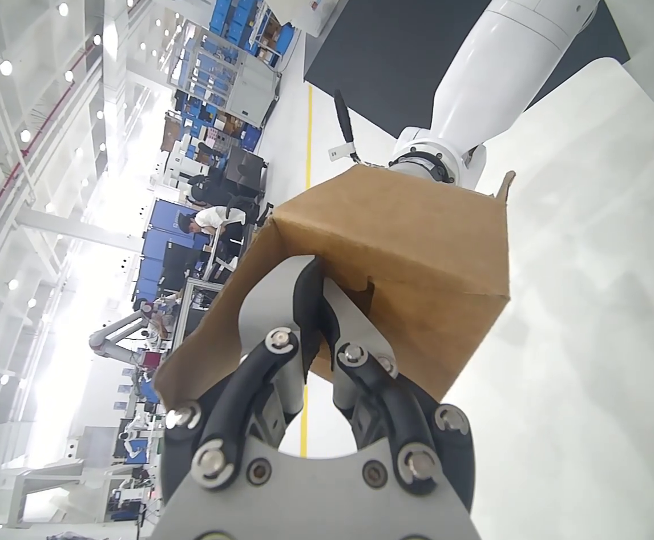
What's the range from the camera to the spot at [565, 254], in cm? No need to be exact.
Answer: Approx. 39 cm.
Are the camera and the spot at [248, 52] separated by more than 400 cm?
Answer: Yes.
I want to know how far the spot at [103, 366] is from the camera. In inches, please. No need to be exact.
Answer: Approx. 242 in.
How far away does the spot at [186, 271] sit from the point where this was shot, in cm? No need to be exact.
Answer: Approx. 307 cm.
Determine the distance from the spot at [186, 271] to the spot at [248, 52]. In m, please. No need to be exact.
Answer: Approx. 5.15 m.
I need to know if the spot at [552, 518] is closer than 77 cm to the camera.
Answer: Yes.
